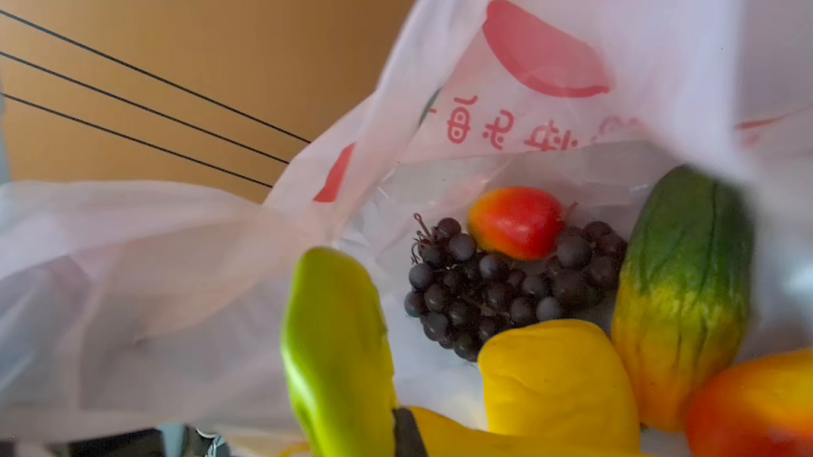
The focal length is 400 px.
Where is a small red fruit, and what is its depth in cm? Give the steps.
Position in the image: (516, 224)
Edges: (472, 206), (558, 233)
Size in pixels = √((558 − 472)² + (233 − 206)²) = 90 px
Physical size ≈ 5.6 cm
Depth = focal length × physical size ÷ size in pixels = 400 × 5.6 ÷ 90 = 24.9 cm
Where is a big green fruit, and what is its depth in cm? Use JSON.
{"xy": [684, 301], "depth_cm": 18.0}
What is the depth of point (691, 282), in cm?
17.9
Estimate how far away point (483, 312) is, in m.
0.26
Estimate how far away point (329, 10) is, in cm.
44.1
